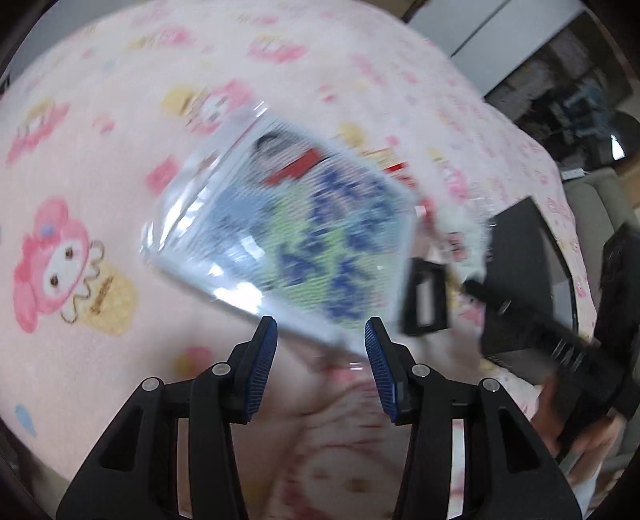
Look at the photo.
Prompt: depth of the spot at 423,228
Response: about 248 mm

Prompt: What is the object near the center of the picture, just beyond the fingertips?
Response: A clear plastic packet with a colorful picture

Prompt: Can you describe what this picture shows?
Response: A black gripper with blue-lined fingertips is over a table with a pink cartoon-print cloth, facing a clear plastic packet with a colorful picture inside, with other items and a person's hand off to the right.

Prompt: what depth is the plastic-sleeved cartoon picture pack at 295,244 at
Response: about 167 mm

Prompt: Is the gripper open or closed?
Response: Open

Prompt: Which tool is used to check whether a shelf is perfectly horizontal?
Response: A spirit level

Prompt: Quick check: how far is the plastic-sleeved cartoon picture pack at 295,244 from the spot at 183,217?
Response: about 82 mm

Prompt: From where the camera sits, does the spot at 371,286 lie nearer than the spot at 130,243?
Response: no

